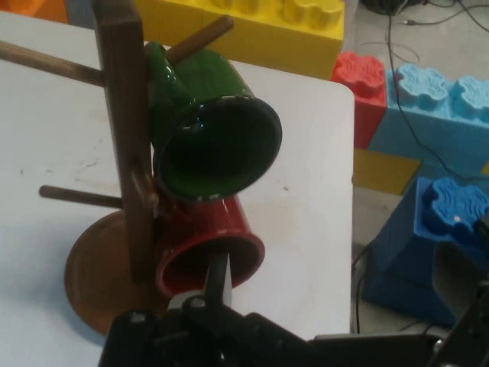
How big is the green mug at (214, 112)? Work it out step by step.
True span ~ 10.0 cm
Opposite edges: (211, 51), (219, 197)
Apparent span = sqrt((219 - 211)**2 + (197 - 51)**2) = 146 px
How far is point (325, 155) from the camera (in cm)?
60.9
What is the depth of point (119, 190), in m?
0.532
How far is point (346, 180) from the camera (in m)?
0.587
